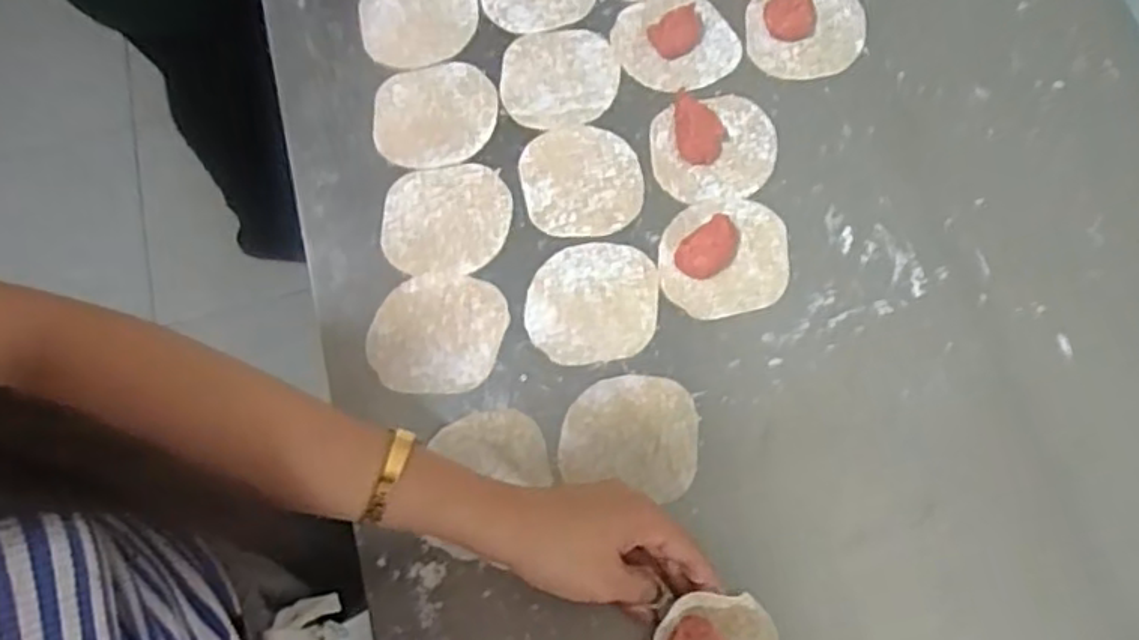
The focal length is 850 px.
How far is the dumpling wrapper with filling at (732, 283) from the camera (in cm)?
55.0
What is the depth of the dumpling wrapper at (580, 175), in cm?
57.8
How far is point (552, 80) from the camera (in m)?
0.60
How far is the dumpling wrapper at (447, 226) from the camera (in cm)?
57.3
